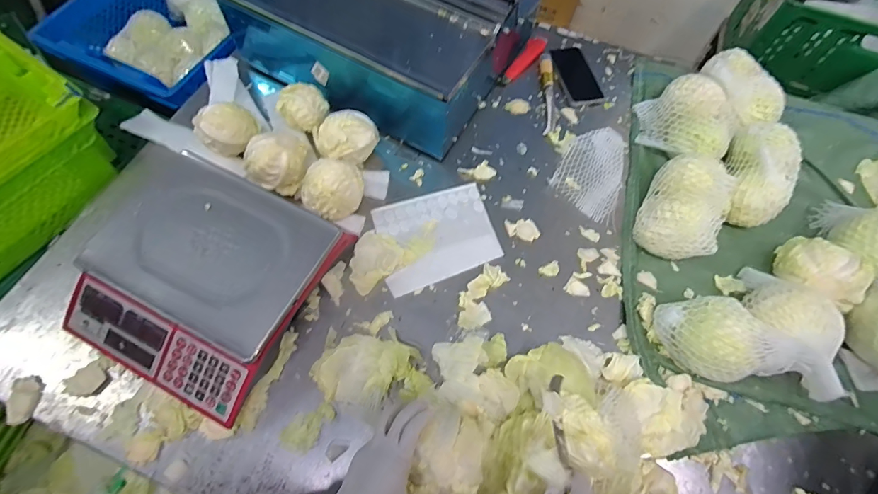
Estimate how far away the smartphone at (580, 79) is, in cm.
88.4
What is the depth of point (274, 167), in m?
0.652
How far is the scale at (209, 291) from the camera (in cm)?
58.9
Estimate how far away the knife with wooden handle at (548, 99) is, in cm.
86.2
